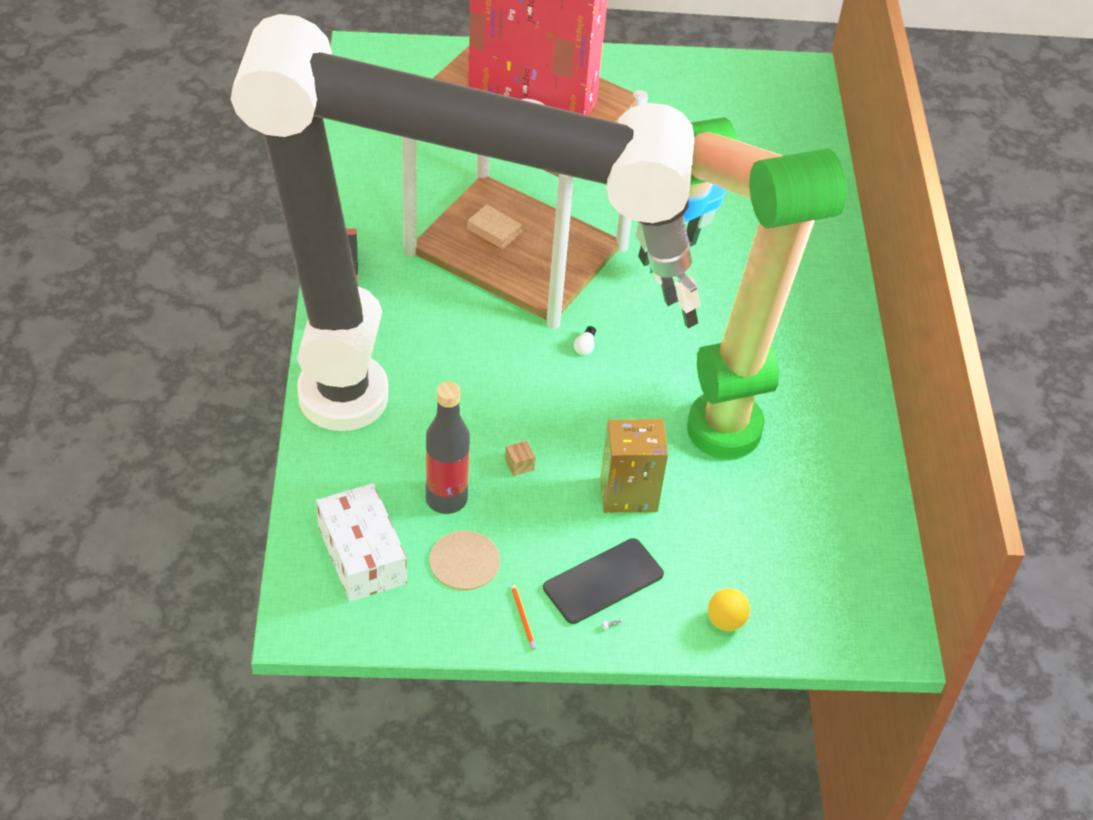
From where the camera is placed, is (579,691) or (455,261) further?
(579,691)

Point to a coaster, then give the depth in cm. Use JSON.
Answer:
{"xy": [464, 560], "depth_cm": 231.2}

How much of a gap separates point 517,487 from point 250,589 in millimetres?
965

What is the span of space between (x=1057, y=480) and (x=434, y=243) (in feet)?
4.965

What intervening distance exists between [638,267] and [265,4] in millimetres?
2029

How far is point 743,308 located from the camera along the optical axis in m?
2.235

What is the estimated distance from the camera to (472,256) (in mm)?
2677

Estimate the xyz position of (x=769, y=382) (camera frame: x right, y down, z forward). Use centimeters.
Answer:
(31.2, -3.9, 236.5)

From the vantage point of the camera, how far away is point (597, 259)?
8.822 ft

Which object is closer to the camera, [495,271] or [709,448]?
[709,448]

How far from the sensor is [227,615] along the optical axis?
314.4 centimetres

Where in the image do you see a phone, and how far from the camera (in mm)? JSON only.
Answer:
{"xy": [603, 580], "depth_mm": 2299}

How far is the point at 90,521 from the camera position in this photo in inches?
128.49

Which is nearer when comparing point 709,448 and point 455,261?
point 709,448

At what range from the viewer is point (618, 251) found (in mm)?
2727

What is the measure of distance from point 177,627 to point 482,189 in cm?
101.8

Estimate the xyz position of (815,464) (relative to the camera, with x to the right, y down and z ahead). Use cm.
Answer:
(39.3, 7.9, 246.3)

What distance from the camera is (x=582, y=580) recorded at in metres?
2.297

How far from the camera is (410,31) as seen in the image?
4306 mm
